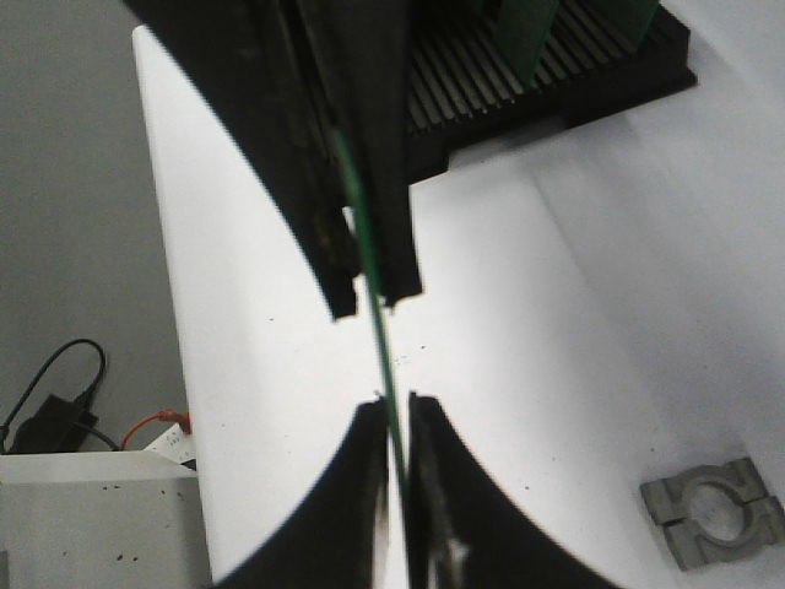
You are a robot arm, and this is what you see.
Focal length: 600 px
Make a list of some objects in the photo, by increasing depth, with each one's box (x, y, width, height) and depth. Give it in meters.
1. black slotted rack: [407, 0, 290, 182]; 0.390 m
2. black power adapter: [10, 395, 88, 59]; 1.190 m

